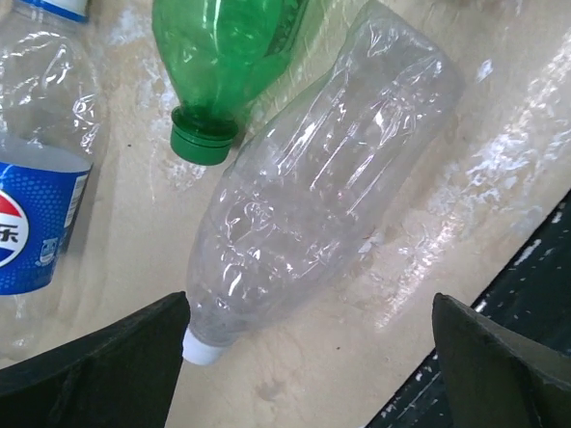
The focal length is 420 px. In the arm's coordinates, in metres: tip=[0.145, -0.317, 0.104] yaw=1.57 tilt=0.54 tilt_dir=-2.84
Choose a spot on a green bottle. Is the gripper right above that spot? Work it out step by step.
Green bottle: pixel (225, 39)
Spot straight below the gripper: (345, 226)
Offset right in the picture ≈ -0.042 m
Offset up in the picture ≈ 0.091 m
Picture right, in the arm's axes = (cos(yaw), sin(yaw)) = (cos(1.57), sin(1.57)) = (0.001, 1.000)
Picture up, in the arm's axes = (-sin(yaw), cos(yaw)) = (-1.000, 0.001)
Move = offset right * picture right + offset up * picture up = -0.042 * (0.001, 1.000) + 0.091 * (-1.000, 0.001) = (-0.091, -0.042) m
Goal = tip + move = (0.145, -0.317) + (-0.091, -0.042) = (0.054, -0.359) m
Length of the move = sqrt((-0.091)^2 + (-0.042)^2) = 0.100 m
Lined up (within 0.02 m)? 0.100 >= 0.02, so no
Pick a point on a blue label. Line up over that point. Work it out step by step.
Blue label: pixel (3, 206)
Spot straight below the gripper: (345, 226)
Offset right in the picture ≈ -0.168 m
Offset up in the picture ≈ 0.015 m
Picture right, in the arm's axes = (cos(yaw), sin(yaw)) = (cos(1.57), sin(1.57)) = (0.001, 1.000)
Picture up, in the arm's axes = (-sin(yaw), cos(yaw)) = (-1.000, 0.001)
Move = offset right * picture right + offset up * picture up = -0.168 * (0.001, 1.000) + 0.015 * (-1.000, 0.001) = (-0.015, -0.168) m
Goal = tip + move = (0.145, -0.317) + (-0.015, -0.168) = (0.130, -0.485) m
Length of the move = sqrt((-0.015)^2 + (-0.168)^2) = 0.169 m
Lined up before moving (within 0.02 m)? 0.169 >= 0.02, so no
